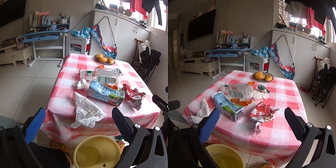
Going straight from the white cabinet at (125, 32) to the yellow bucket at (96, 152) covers 162.8 centimeters.
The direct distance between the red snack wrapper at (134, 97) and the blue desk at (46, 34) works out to 124.4 centimeters.
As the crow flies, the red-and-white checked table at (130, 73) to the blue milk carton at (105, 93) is 34.0 centimeters.
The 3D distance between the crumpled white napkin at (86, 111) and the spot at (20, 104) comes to 76.2 centimeters.
